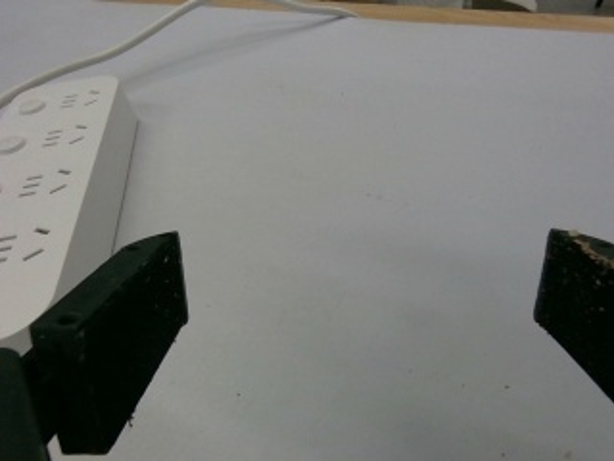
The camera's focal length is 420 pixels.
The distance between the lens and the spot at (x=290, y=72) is 33 cm.
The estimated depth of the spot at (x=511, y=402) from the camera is 14 cm.
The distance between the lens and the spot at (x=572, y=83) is 28 cm.
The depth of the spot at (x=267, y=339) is 16 cm.
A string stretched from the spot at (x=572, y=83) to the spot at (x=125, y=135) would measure 30 cm.
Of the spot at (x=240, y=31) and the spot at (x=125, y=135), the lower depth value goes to the spot at (x=125, y=135).
